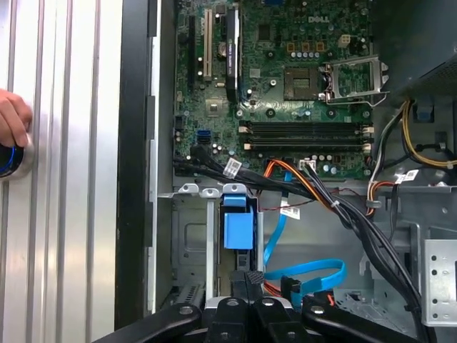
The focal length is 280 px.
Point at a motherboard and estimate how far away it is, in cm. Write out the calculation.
Location: (255, 96)
Edge pixels: (176, 89), (366, 89)
Size in pixels = 366 - 176 = 190 px
Actual size ≈ 23.7 cm
Depth = focal length · actual size / size in pixels = 280 · 23.7 / 190 = 34.9 cm
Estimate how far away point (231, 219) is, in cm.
20.9
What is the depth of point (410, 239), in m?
0.343
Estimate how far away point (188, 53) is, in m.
0.355
